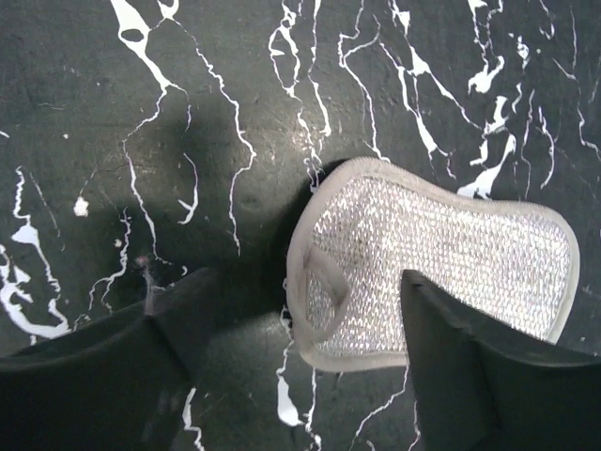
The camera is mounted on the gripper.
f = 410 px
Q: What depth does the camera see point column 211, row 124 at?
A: 16.3 centimetres
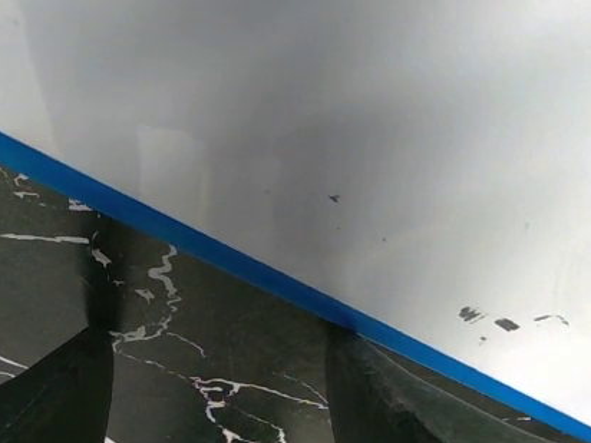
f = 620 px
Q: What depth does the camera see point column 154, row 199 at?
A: 11.2 centimetres
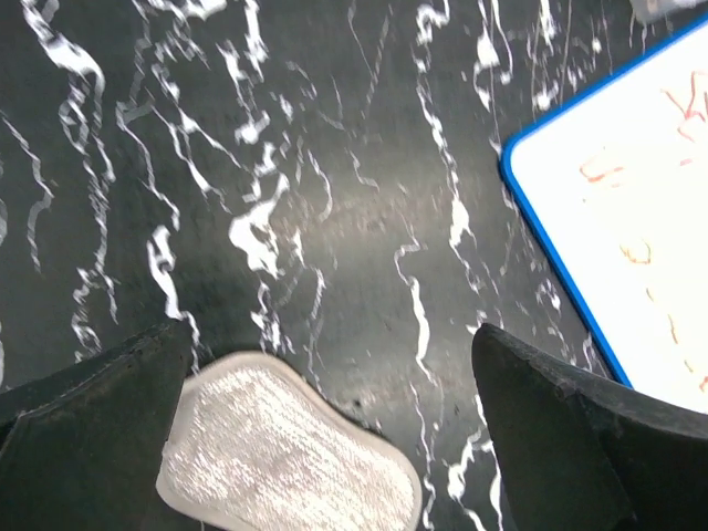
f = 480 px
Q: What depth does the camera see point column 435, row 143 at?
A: 29.7 centimetres
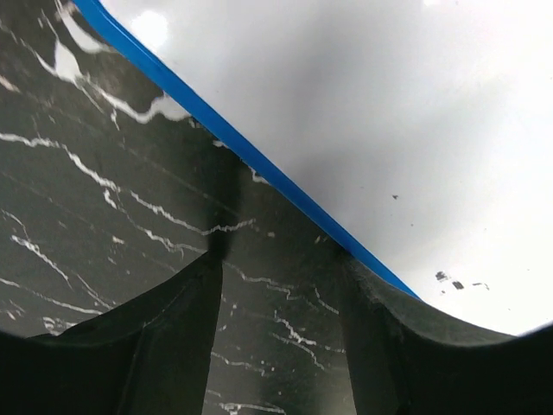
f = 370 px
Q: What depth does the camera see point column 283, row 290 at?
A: 16.1 centimetres
